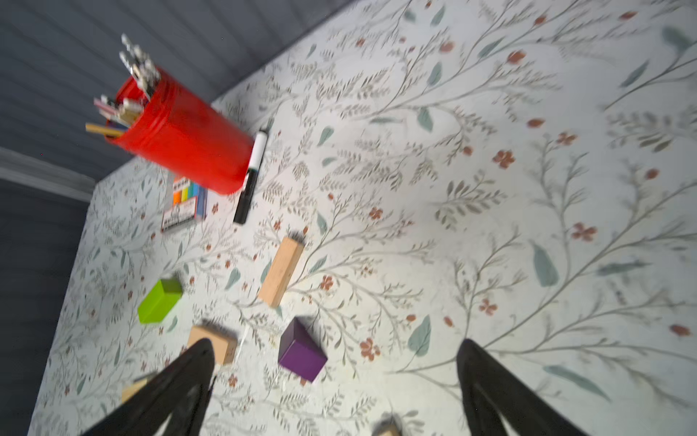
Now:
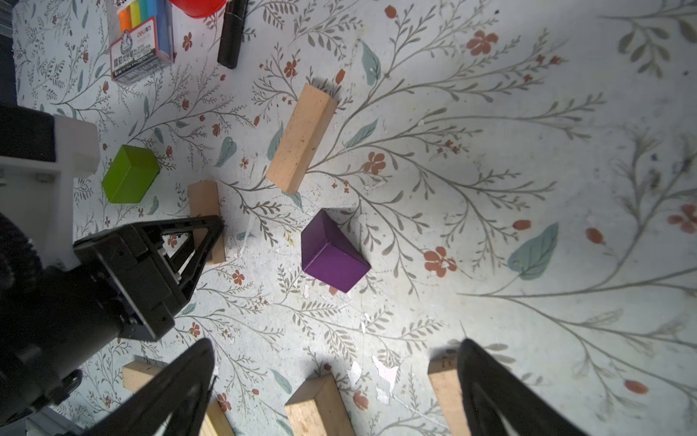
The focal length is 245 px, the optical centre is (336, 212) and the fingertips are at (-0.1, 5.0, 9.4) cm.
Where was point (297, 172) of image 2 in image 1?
[278, 291]
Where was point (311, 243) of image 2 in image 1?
[284, 343]
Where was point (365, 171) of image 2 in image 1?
[321, 288]
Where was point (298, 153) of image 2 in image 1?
[279, 279]
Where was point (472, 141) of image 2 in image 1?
[378, 266]
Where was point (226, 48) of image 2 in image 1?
[239, 212]
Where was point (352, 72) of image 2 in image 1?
[311, 227]
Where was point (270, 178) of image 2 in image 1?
[261, 297]
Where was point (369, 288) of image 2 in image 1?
[327, 377]
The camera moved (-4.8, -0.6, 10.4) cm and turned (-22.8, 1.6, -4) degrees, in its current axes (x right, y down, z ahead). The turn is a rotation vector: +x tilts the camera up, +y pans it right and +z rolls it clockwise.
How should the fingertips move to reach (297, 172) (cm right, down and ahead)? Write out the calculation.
Match in image 1: (278, 291)
Lens distortion: small
With the camera's turn undone = (278, 291) rotated by (22.8, -1.6, 4) degrees = (271, 187)
Parallax in x = 271 - 297 = -26 px
Pixels from centre = 271 - 336 = -65 px
Depth = (focal length * move right - pixels from centre * move ahead) / parallax = (245 * (-4.8) - (-65) * 10.4) / (-26) = (-1176 - (-676)) / (-26) = -500 / (-26) = 19.2 cm
Right of the camera ~ -3.1 cm
Down from the camera ~ -3.0 cm
Offset = (right, down, depth) - fingertips = (-3.1, -3.0, 19.2) - (-0.1, 5.0, 9.4) = (-3.0, -8.0, 9.8) cm
If I closed now, would that point be between the fingertips? no
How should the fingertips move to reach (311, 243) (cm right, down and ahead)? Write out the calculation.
Match in image 1: (284, 343)
Lens distortion: small
With the camera's turn undone = (284, 343) rotated by (22.8, -1.6, 4) degrees = (278, 232)
Parallax in x = 278 - 311 = -33 px
Pixels from centre = 278 - 336 = -58 px
Depth = (focal length * move right - pixels from centre * move ahead) / parallax = (245 * (-4.8) - (-58) * 10.4) / (-33) = (-1176 - (-603.2)) / (-33) = -572.8 / (-33) = 17.4 cm
Right of the camera = (x - centre x) * depth / focal length = (311 - 336) * 17.4 / 245 = -1.8 cm
Down from the camera = (y - centre y) * depth / focal length = (243 - 212) * 17.4 / 245 = 2.2 cm
Offset = (right, down, depth) - fingertips = (-1.8, 2.2, 17.4) - (-0.1, 5.0, 9.4) = (-1.7, -2.8, 8.0) cm
If I closed now, would that point be between the fingertips? no
